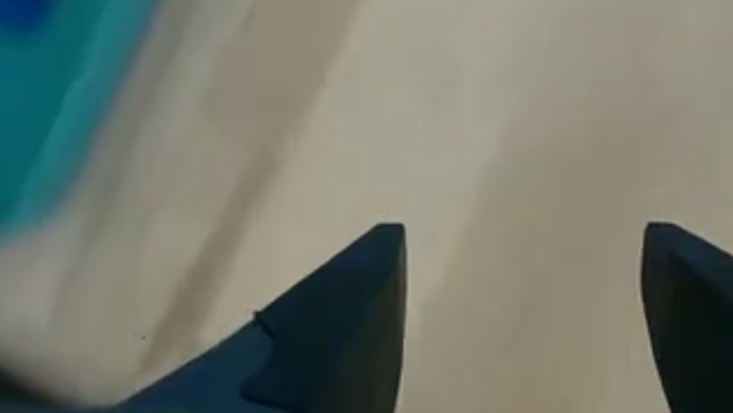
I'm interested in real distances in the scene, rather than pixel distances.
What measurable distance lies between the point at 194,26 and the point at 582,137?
0.651 feet

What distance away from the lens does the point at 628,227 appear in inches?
13.64

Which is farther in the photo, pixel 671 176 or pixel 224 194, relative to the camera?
pixel 224 194

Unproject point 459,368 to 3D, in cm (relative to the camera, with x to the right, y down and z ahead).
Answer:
(4.6, 7.7, 36.7)

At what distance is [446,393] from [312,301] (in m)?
0.301

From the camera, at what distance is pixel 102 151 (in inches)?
15.35

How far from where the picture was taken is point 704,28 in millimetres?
332

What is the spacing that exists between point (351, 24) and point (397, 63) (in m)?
0.030

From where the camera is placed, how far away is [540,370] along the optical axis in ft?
1.180

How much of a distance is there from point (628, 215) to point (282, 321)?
0.300m

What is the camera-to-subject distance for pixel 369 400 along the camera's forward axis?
0.085 meters

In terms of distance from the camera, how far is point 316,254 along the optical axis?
0.374 metres

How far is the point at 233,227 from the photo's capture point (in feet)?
1.249

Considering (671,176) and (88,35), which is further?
(88,35)

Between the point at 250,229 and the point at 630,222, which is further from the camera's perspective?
the point at 250,229

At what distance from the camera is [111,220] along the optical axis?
0.392 meters

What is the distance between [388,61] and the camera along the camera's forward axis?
0.360m

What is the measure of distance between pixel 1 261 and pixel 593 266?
0.297 meters

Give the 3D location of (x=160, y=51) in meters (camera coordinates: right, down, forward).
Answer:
(-0.102, -0.078, 0.381)

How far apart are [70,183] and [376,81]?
0.161 metres

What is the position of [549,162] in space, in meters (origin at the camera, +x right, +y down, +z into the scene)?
(0.088, -0.021, 0.350)
